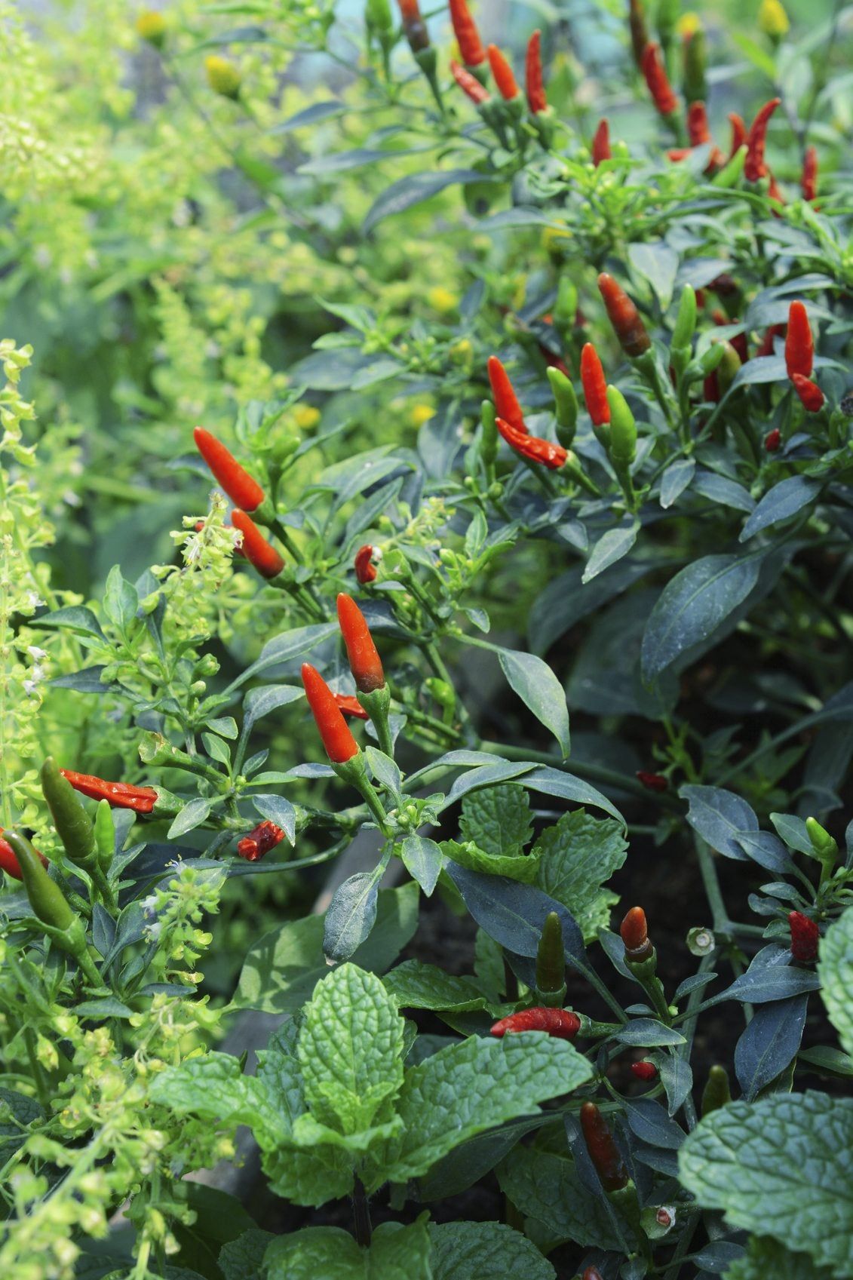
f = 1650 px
closer to camera (point (159, 999) vs point (506, 135)) ... point (159, 999)
nearer to lens (point (549, 354) / point (199, 717)) ... point (199, 717)
the orange ripening chili pepper near (359, 646) depth value ... 46.1 centimeters
depth at the chili pepper leaf near (538, 692) ... 49.9 centimeters
